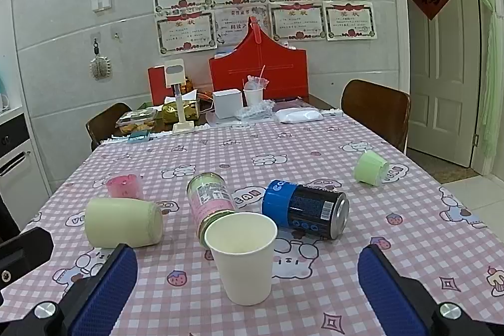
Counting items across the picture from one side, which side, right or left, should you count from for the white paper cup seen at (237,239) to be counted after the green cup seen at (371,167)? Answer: Right.
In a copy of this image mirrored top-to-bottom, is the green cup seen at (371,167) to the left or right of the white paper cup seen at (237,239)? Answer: Right.
